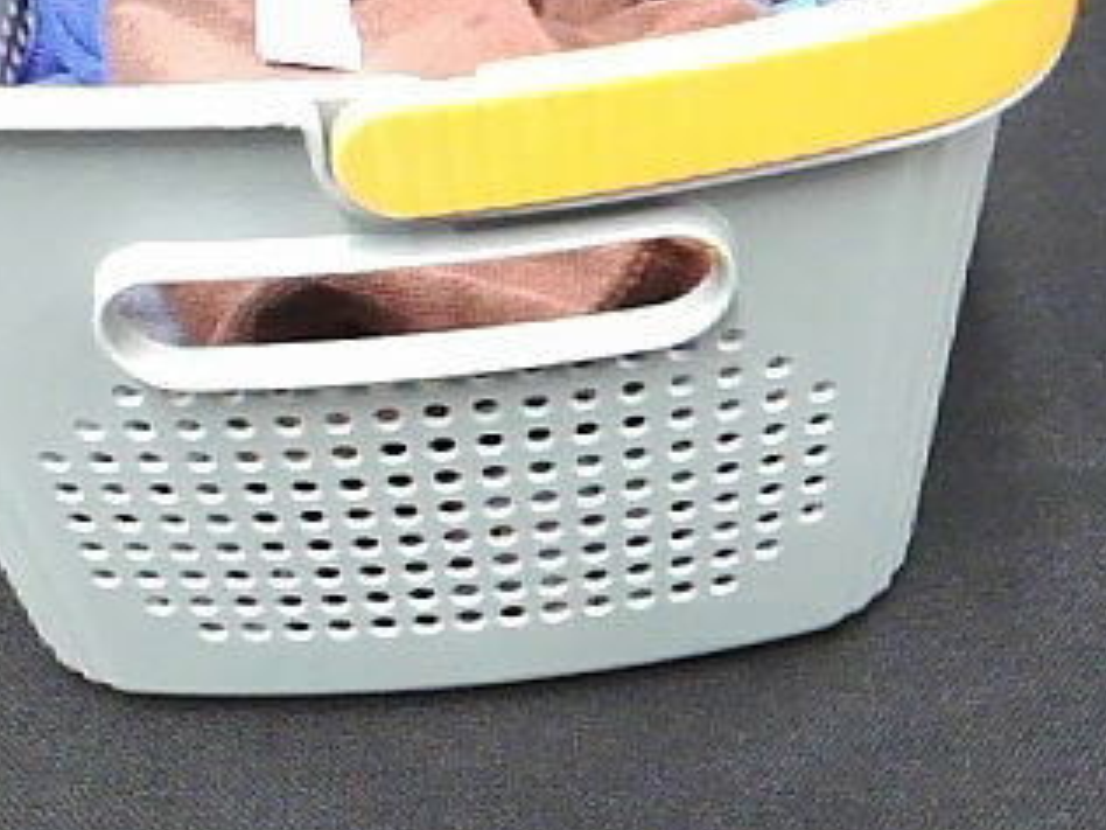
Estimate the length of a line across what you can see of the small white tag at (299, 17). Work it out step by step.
True size ≈ 2.6 cm
Endpoints: (253, 17), (351, 17)
Size in the image = 351 - 253 = 98 px
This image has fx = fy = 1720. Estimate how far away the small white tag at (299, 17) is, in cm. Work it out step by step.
Depth = focal length × true size / size in the image = 1720 × 2.6 / 98 = 45.6 cm
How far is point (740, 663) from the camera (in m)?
0.445
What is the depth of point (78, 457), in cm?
36.4
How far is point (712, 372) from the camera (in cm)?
35.8
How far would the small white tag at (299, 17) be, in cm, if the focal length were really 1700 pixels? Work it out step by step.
Depth = focal length × true size / size in the image = 1700 × 2.6 / 98 = 45.1 cm
